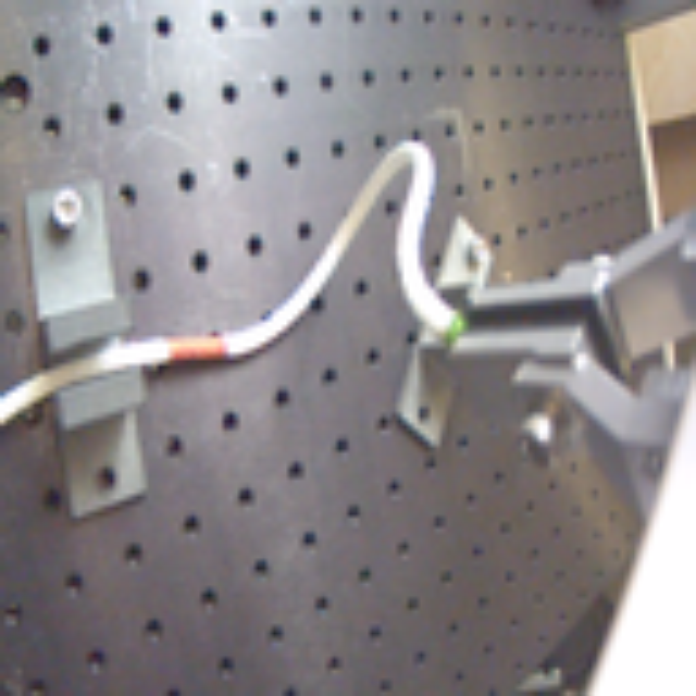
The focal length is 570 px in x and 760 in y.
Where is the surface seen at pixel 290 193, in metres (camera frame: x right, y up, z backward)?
(-0.027, 0.052, -0.244)

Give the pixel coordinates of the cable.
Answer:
[301,296]

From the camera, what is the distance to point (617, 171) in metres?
0.411

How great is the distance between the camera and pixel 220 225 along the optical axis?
0.737 feet

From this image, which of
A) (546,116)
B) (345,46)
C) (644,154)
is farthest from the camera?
(644,154)

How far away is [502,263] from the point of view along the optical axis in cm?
32.5

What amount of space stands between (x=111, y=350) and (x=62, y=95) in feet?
0.246

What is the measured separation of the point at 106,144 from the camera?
19.6 centimetres

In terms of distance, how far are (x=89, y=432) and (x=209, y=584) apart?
0.225ft

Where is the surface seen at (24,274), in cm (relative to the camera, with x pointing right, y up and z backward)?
(-11.6, 2.1, -17.9)

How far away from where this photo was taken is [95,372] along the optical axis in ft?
0.606

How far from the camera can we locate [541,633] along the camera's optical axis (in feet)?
1.156

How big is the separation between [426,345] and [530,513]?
12.5 cm

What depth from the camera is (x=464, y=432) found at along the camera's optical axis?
30.6 cm

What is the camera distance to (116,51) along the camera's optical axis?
0.197m

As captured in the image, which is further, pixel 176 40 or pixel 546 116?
pixel 546 116

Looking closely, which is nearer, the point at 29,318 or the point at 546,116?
the point at 29,318

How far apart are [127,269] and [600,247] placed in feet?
1.083
